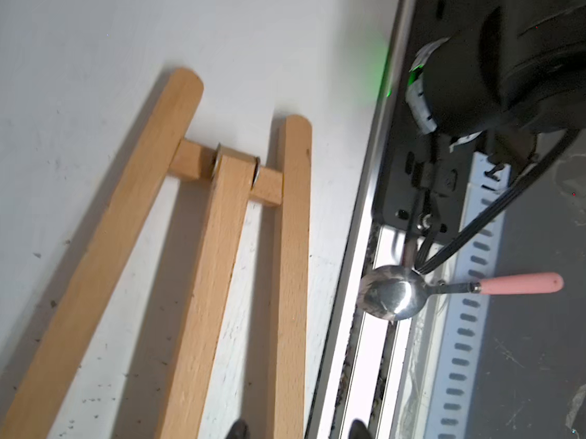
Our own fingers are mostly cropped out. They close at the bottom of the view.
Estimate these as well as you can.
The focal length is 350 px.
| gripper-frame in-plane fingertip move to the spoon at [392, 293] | right by 6.8 centimeters and down by 5.9 centimeters |
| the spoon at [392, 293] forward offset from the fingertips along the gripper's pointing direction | 14.3 centimeters |
